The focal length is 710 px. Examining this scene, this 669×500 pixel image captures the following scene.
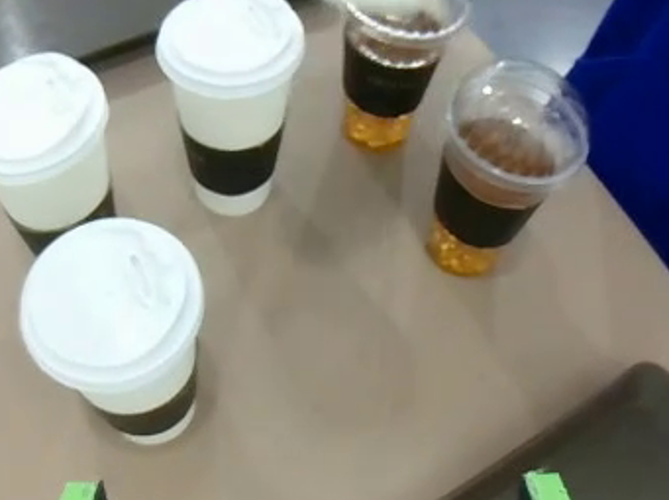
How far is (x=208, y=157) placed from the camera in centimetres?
47.9

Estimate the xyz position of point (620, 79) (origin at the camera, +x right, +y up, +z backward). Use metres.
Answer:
(0.266, 0.162, -0.616)

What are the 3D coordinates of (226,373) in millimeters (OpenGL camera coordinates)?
(-74, -85, -482)

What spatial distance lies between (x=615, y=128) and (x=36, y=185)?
0.517 m

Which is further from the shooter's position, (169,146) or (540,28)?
(540,28)

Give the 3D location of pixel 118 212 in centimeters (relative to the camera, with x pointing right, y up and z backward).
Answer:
(-16.7, 3.0, -53.6)

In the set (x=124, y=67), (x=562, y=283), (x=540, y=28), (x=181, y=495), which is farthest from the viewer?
(x=540, y=28)

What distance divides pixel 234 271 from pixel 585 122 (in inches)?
10.59

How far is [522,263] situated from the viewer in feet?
1.814

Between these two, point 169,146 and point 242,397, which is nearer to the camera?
point 242,397

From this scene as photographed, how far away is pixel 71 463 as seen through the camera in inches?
17.19

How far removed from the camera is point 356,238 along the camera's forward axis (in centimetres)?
54.8

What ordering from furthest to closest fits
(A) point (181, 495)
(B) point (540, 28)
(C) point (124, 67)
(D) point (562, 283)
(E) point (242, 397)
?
(B) point (540, 28)
(C) point (124, 67)
(D) point (562, 283)
(E) point (242, 397)
(A) point (181, 495)

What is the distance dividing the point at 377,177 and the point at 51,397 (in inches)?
12.03

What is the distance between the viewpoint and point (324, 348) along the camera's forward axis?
0.498 m

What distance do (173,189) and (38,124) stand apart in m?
0.189

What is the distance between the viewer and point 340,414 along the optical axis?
47.5cm

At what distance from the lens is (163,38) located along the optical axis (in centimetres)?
41.9

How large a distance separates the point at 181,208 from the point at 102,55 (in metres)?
0.179

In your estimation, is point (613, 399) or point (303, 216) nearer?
point (613, 399)

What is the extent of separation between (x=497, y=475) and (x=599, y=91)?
40.2 cm

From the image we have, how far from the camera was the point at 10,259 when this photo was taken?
507mm

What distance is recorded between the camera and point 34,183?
369 millimetres
